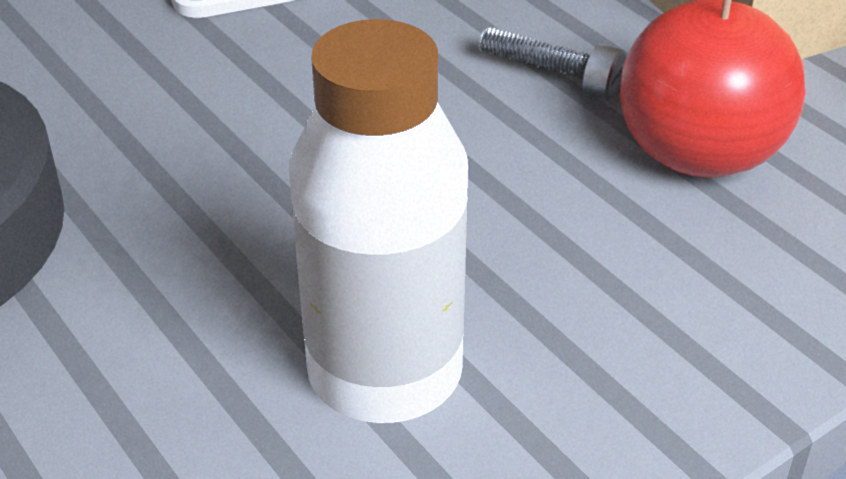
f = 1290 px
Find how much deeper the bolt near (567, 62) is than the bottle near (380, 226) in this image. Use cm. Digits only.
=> 16.0
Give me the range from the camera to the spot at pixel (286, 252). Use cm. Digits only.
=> 41.3
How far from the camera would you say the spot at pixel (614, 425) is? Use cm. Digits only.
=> 36.0
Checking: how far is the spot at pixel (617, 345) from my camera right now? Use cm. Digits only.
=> 38.3
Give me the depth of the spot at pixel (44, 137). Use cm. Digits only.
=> 40.6
